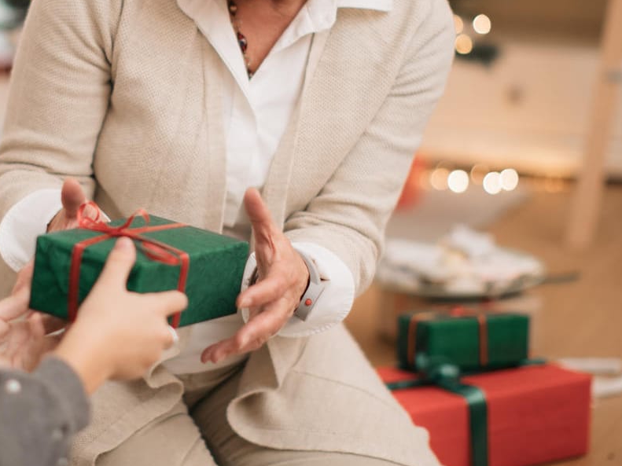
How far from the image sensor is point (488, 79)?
11.9 ft

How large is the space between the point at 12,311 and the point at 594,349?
151 cm

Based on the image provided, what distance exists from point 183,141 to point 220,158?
0.05 metres

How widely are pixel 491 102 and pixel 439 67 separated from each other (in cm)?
209

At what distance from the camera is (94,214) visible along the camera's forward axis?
124 cm

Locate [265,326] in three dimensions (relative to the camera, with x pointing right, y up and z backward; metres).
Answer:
(-0.05, -0.09, -1.29)

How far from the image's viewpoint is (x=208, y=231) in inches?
52.7

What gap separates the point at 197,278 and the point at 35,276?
0.15 metres

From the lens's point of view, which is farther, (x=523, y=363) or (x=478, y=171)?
(x=478, y=171)

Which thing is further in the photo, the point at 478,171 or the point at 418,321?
the point at 478,171

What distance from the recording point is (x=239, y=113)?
1.48m

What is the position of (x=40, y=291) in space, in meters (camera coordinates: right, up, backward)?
(-0.25, -0.06, -1.18)

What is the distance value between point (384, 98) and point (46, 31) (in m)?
0.41

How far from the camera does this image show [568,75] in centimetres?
357

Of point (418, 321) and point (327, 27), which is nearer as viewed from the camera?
point (327, 27)

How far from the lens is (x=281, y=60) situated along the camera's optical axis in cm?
150

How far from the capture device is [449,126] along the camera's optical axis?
12.2 feet

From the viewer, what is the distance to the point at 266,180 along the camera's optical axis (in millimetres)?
1489

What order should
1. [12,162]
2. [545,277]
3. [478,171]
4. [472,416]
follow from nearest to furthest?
[12,162], [472,416], [545,277], [478,171]

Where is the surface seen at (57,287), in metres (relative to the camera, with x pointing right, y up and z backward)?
(-0.23, -0.05, -1.16)

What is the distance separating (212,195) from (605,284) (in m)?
1.57

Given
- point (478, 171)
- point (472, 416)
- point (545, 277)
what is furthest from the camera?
point (478, 171)

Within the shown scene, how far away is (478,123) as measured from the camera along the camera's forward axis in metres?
3.69
